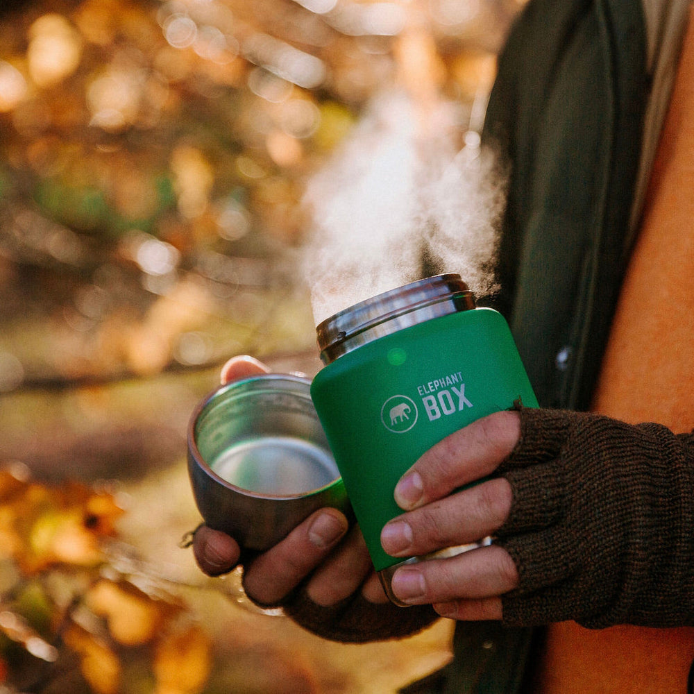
Operator: How far into the scene is the stainless steel cup at pixel 260,459, counting from the camera (cm)?
Robot: 47.8 cm
Operator: Of the surface at 688,85 and the green insulated food flask at pixel 408,387, which is a longer way from the camera?
Robot: the surface at 688,85
Operator: between the surface at 506,499 and the surface at 642,332 which is further from camera
Robot: the surface at 642,332
Operator: Guess how far the surface at 682,556 is from the lens. [cm]
Robot: 38.2 cm
Operator: For the log: distance between the green insulated food flask at pixel 408,387 and the stainless steel cup at pixel 260,459 (cm)?
Robot: 14.0 cm
